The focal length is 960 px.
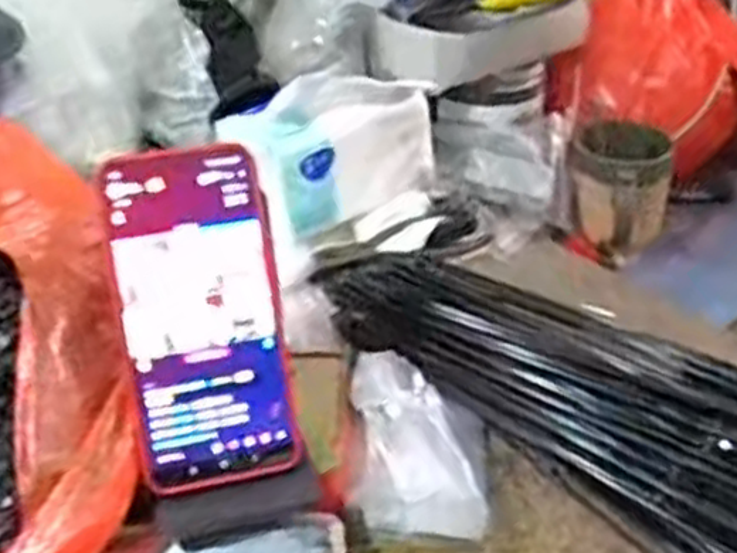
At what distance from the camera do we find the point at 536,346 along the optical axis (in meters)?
0.618

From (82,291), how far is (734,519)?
1.165 ft

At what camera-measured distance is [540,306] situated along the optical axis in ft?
2.175

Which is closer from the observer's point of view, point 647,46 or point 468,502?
point 468,502

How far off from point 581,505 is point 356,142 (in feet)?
1.037

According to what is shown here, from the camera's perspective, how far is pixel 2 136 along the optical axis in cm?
50.0

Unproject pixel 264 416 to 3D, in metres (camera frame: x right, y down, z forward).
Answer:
(-0.052, 0.069, 0.479)

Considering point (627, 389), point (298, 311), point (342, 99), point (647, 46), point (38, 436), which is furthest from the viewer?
point (647, 46)

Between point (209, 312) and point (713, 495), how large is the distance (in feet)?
0.932

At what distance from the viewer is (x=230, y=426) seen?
1.565 ft

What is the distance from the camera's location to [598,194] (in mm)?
798

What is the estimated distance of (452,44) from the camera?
2.445 feet

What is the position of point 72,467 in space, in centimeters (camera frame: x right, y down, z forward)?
(-13.4, 8.7, 44.3)

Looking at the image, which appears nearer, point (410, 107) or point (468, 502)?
point (468, 502)

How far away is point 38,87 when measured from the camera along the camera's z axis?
659 millimetres

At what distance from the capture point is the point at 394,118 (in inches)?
28.92

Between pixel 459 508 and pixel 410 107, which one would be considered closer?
pixel 459 508

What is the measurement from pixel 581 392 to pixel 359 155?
25.3cm

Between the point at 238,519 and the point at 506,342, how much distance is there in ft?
0.714

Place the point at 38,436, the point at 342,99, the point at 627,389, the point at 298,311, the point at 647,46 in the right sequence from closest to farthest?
the point at 38,436, the point at 627,389, the point at 298,311, the point at 342,99, the point at 647,46

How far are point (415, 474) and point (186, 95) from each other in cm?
36.5

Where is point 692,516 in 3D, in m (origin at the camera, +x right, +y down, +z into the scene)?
(0.171, 0.127, 0.502)

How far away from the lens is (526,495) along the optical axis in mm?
545
